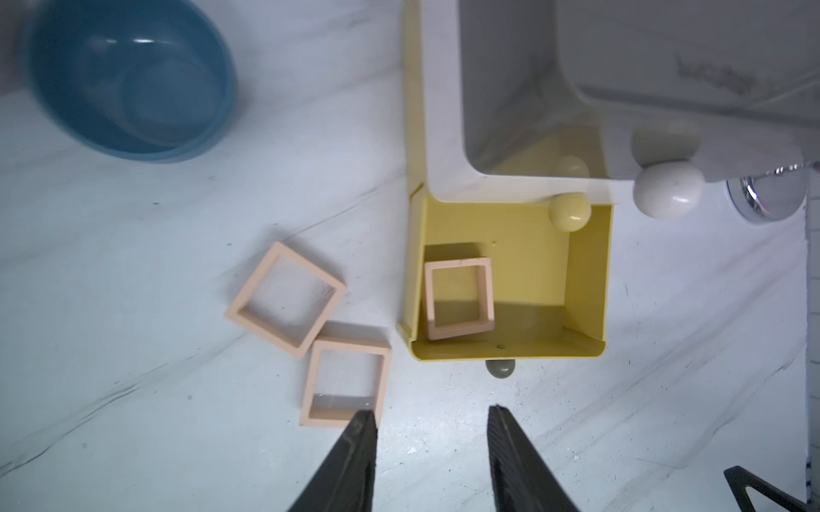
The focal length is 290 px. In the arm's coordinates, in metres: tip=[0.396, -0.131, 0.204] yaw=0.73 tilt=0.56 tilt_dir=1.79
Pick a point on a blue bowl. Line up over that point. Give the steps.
Blue bowl: pixel (129, 65)
Where the gripper would land: (364, 317)
Offset right in the image: about -0.172 m
Offset up in the image: about 0.186 m
Image right, in the arm's axes = (cos(yaw), sin(yaw)) = (cos(0.73), sin(0.73)) = (0.745, 0.667)
Image up, in the arm's axes = (-sin(yaw), cos(yaw)) = (-0.667, 0.745)
Move = offset right * image right + offset up * image up = -0.172 * (0.745, 0.667) + 0.186 * (-0.667, 0.745) = (-0.252, 0.024) m
Goal = tip + move = (0.396, -0.131) + (-0.252, 0.024) = (0.144, -0.107) m
Length of the move = sqrt((-0.252)^2 + 0.024^2) = 0.253 m
Lined up already (within 0.02 m)? 0.253 >= 0.02, so no
